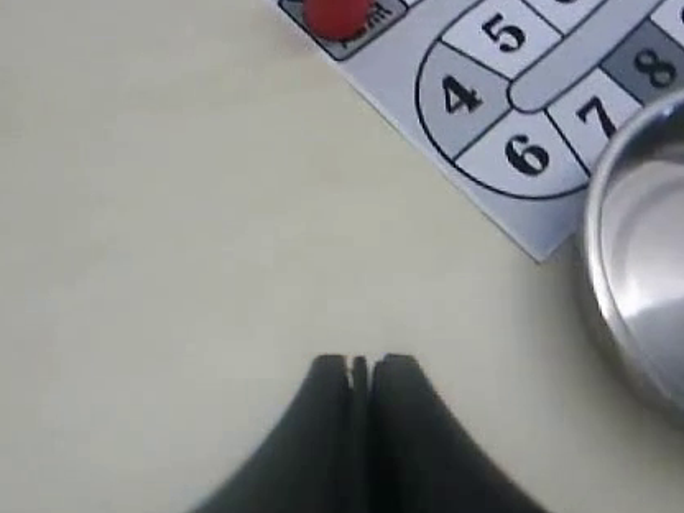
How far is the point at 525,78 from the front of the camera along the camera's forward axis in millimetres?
411

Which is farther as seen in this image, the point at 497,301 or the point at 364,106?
the point at 364,106

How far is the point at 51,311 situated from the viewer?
34.6cm

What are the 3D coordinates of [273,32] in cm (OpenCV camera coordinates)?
(-3.4, -11.2, 40.4)

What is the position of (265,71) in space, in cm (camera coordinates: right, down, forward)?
(-3.7, -9.1, 39.6)

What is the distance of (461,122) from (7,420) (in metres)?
0.241

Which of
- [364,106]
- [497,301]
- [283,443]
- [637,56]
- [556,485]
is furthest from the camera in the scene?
[637,56]

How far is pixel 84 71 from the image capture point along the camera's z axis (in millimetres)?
386

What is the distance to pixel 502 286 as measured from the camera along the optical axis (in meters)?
0.369

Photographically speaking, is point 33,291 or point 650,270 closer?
point 33,291

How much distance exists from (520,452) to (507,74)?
0.189m

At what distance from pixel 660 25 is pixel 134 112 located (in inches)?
11.03

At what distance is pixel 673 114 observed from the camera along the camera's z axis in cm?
36.8

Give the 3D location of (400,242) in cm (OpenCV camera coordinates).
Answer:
(2.7, -0.6, 37.2)

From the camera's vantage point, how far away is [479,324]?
14.26 inches

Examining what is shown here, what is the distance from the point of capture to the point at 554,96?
1.343 feet

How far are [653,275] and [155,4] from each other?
10.83 inches

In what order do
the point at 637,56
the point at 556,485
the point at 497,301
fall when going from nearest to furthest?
the point at 556,485
the point at 497,301
the point at 637,56

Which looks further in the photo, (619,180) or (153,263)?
(619,180)

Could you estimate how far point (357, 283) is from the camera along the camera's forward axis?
14.30 inches

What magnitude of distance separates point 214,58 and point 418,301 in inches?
6.10

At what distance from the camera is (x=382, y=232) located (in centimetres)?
37.3

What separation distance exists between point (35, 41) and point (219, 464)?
0.707 feet
